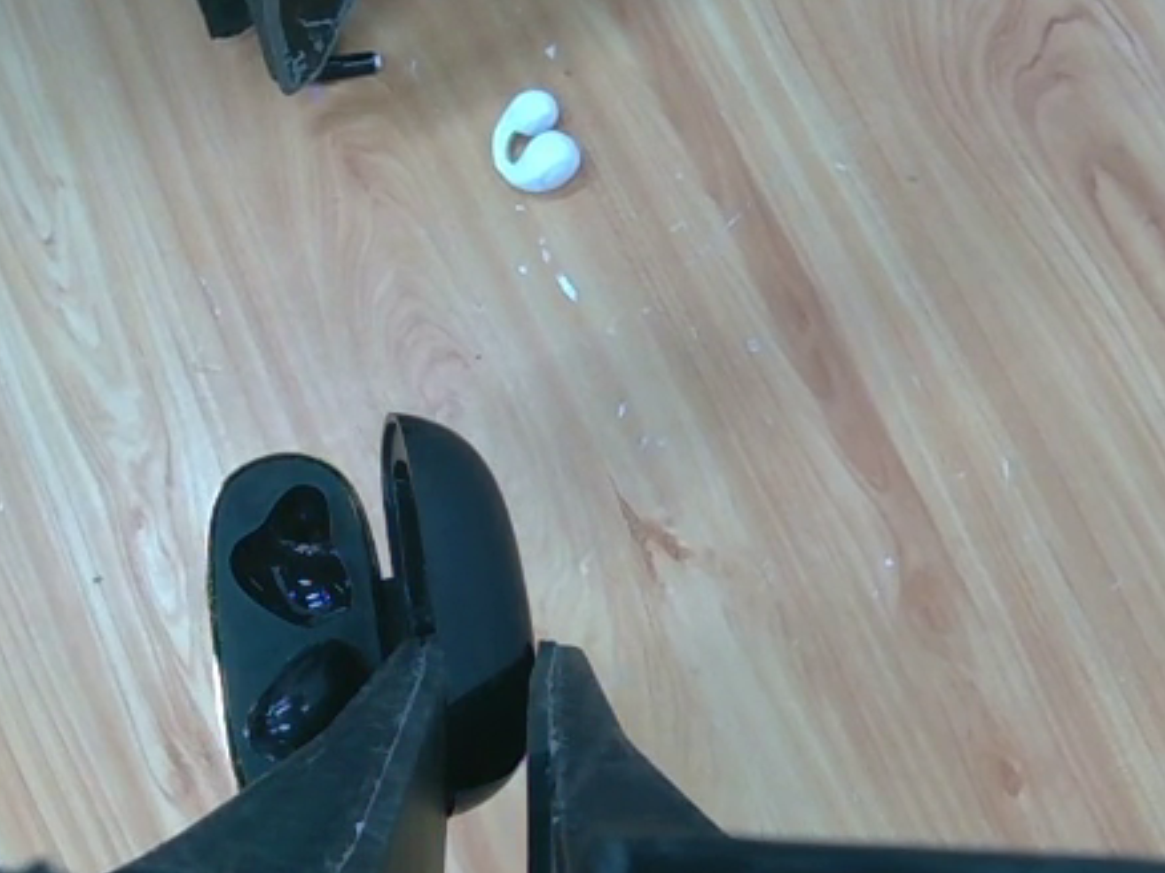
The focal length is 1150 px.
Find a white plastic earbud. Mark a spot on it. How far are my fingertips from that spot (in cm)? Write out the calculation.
Where the fingertips would meet: pixel (474, 672), depth ~ 14.9 cm
White plastic earbud: pixel (535, 169), depth ~ 31.5 cm
Ahead = object depth - fingertip depth = 31.5 - 14.9 = 16.6 cm
Right of the fingertips ~ 1.0 cm
Down from the fingertips ~ -11.8 cm
Distance = sqrt(ahead**2 + right**2 + down**2) = sqrt(16.6**2 + 1.0**2 + (-11.8)**2) = 20.4 cm
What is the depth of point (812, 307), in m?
0.315
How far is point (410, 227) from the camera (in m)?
0.326
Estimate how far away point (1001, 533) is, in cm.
30.4
